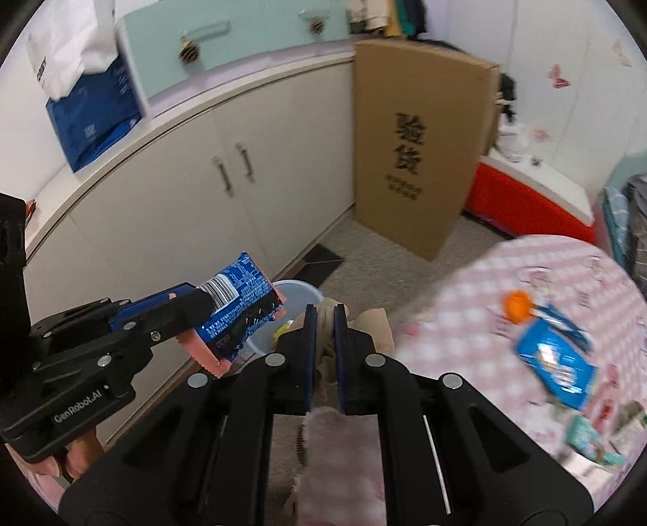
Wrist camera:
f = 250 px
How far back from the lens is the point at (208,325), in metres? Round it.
Estimated at 0.12 metres.
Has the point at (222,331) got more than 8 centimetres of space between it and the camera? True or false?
true
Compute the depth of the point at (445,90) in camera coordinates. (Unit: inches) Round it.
It's roughly 21 inches from the lens.
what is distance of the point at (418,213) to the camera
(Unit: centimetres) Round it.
Somewhere near 92 centimetres.
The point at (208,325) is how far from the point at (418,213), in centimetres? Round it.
Roughly 93 centimetres.
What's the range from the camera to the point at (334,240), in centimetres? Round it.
Approximately 116 centimetres.
